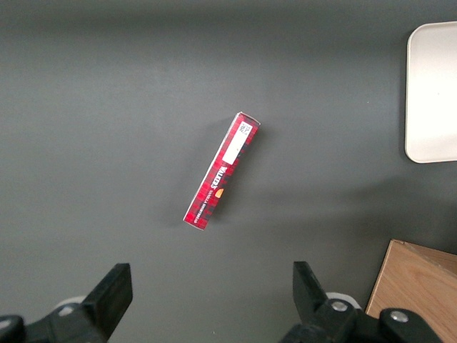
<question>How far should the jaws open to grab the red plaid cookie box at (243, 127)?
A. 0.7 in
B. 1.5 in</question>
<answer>B. 1.5 in</answer>
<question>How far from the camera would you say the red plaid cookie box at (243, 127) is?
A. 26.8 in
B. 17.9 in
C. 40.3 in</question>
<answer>B. 17.9 in</answer>
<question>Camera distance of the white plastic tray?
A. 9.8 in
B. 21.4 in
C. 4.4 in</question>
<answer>B. 21.4 in</answer>
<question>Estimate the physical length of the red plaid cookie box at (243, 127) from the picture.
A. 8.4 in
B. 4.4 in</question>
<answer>A. 8.4 in</answer>
